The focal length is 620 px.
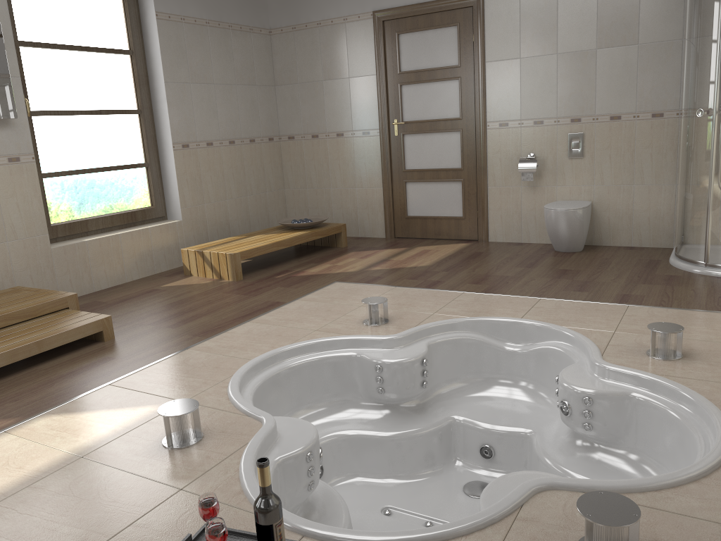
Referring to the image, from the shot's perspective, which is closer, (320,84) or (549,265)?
(549,265)

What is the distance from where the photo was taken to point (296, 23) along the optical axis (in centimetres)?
623

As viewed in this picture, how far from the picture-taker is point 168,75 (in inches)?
208

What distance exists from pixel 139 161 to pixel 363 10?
2.48 meters

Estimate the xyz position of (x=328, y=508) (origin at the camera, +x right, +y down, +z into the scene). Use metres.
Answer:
(-0.13, 0.96, 2.52)

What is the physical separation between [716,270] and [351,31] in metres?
3.80

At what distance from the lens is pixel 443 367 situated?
11.2 ft

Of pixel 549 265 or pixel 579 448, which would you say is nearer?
pixel 579 448

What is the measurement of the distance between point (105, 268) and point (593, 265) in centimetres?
370

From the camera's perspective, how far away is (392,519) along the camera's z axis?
282 centimetres

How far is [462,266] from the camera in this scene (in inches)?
190

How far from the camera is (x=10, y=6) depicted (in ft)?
14.0

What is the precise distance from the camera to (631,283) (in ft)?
13.2

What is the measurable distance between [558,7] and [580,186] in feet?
4.72

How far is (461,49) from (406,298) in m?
2.61

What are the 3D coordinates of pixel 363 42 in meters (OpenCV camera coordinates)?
(0.03, -2.15, 5.90)

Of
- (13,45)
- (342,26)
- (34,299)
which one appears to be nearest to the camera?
(34,299)

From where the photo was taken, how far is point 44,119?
15.0 feet

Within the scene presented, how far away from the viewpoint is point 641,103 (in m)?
4.84

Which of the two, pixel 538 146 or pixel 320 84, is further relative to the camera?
pixel 320 84

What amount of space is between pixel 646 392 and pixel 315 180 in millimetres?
4526

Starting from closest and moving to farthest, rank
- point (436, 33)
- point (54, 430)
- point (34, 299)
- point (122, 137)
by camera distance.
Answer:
point (54, 430) → point (34, 299) → point (122, 137) → point (436, 33)

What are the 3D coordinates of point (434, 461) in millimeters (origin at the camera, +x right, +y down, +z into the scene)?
(373, 970, 3168)
